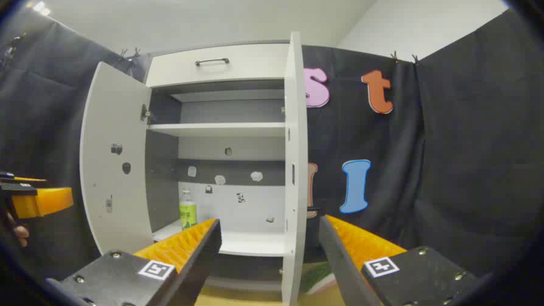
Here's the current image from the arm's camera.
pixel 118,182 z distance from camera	0.42 metres
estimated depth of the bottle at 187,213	0.69 metres
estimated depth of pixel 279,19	1.82 metres
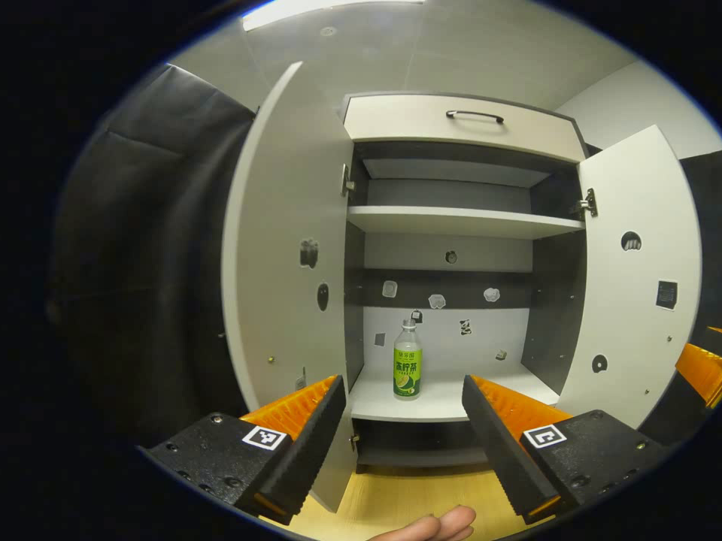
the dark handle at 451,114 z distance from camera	0.34 metres
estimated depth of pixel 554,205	0.41 metres
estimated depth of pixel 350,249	0.49 metres
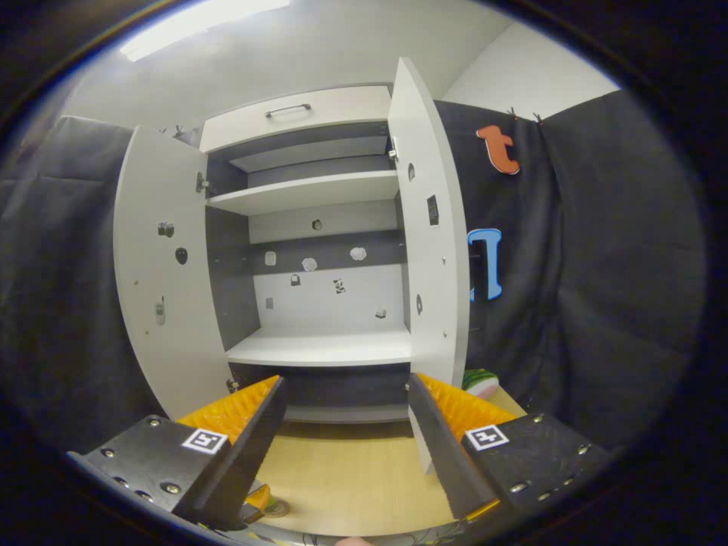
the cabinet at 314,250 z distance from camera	0.80 metres
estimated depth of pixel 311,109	0.47 metres
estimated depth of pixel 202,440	0.05 metres
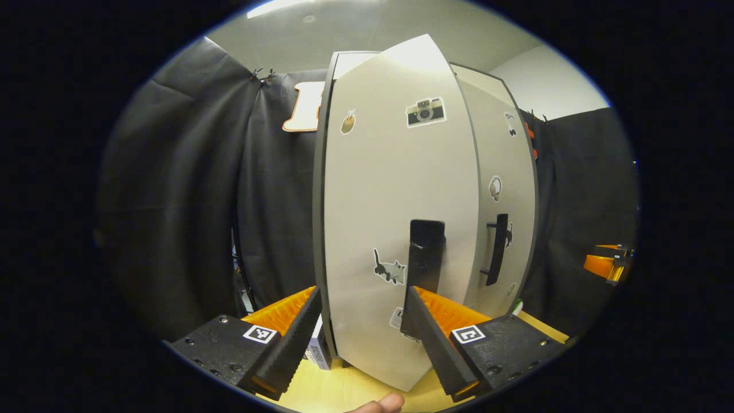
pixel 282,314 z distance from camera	0.09 metres
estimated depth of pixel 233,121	0.49 metres
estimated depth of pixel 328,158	0.29 metres
